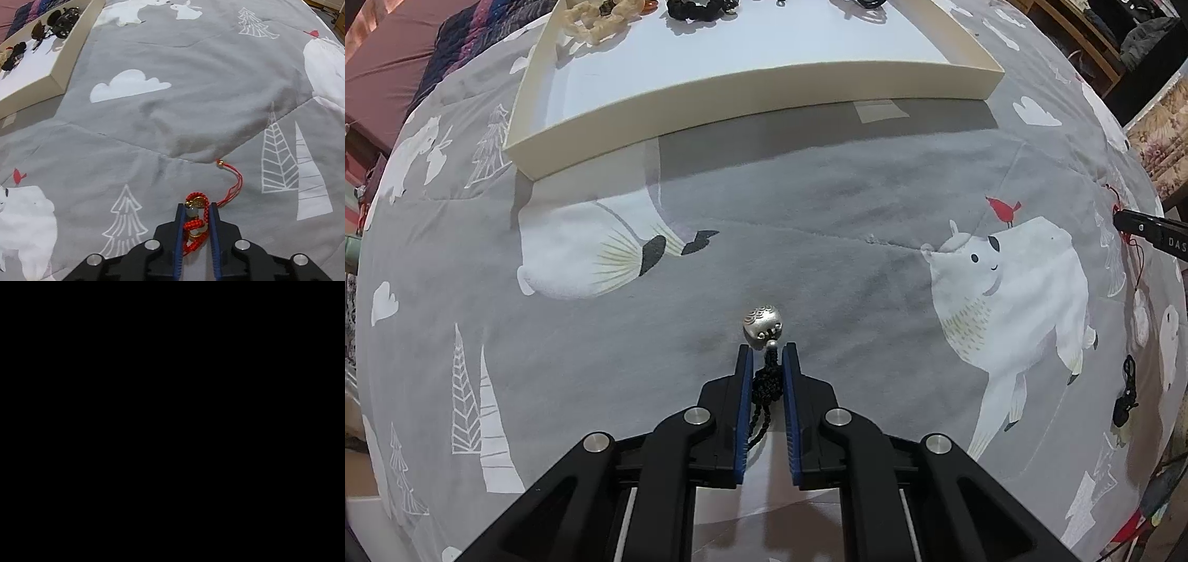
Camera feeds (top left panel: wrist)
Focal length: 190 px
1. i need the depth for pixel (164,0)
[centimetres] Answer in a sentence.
The distance between the lens and pixel (164,0) is 24.7 centimetres.
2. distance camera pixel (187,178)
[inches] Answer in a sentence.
From where the picture was taken, pixel (187,178) is about 5.3 inches away.
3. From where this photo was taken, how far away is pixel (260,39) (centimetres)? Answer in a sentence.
Relative to the camera, pixel (260,39) sits at a depth of 18.5 centimetres.
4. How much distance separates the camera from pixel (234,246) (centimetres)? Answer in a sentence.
The distance from the camera to pixel (234,246) is 6.5 centimetres.
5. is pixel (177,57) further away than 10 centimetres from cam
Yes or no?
yes
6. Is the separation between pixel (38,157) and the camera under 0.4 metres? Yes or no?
yes
